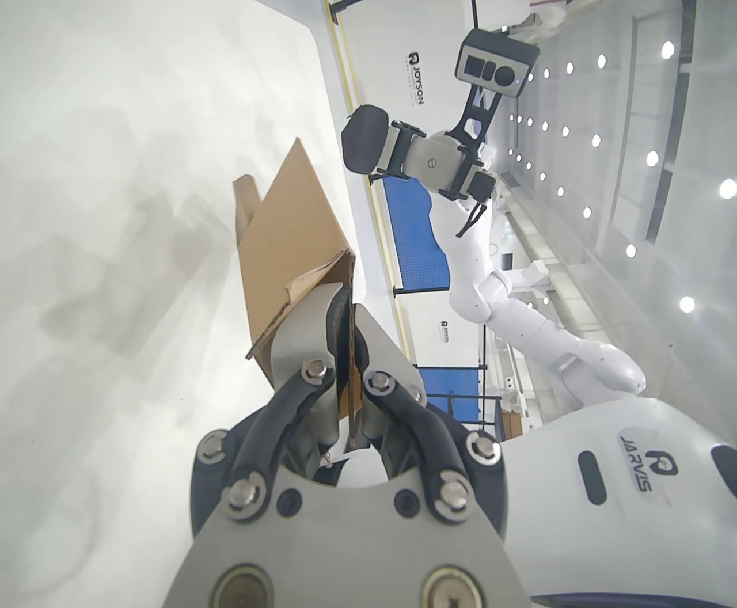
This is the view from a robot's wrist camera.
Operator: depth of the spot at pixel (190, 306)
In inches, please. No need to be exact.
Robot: 10 inches.
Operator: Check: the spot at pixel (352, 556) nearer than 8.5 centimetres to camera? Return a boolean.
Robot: True
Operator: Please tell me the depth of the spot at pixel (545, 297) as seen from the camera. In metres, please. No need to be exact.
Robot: 5.21 metres.
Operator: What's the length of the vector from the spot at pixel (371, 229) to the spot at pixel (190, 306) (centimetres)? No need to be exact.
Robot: 289 centimetres.
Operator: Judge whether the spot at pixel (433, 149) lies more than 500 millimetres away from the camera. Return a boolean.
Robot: False
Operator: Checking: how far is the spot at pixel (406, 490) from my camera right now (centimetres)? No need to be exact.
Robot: 6 centimetres.
